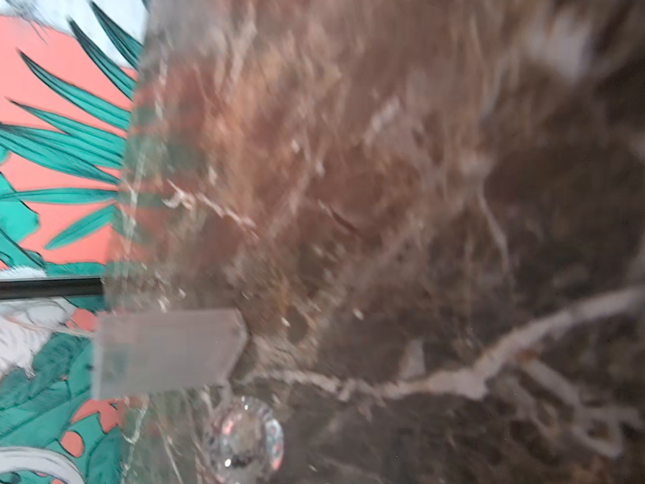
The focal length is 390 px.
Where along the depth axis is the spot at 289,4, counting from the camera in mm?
164 millimeters
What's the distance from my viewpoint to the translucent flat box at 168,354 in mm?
183 millimeters
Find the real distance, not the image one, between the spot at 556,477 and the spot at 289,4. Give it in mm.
165 millimeters
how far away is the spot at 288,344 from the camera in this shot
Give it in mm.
170 millimeters
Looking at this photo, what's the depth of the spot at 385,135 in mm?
126 millimeters
